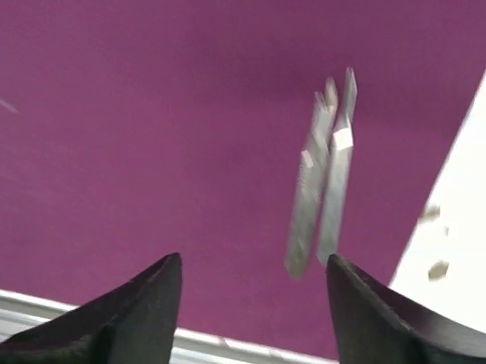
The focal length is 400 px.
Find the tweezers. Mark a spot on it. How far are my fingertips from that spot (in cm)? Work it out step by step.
Where the fingertips would meet: at (253, 259), depth ≈ 14.9 cm
Tweezers: at (310, 180), depth ≈ 22.9 cm
Ahead = object depth - fingertip depth = 22.9 - 14.9 = 8.0 cm
Right of the fingertips ≈ 3.2 cm
Down from the fingertips ≈ -3.6 cm
Total distance = √(ahead² + right² + down²) = √(8.0² + 3.2² + (-3.6)²) = 9.3 cm
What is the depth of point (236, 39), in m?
0.189
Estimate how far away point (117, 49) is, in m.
0.201
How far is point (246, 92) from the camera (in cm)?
20.4
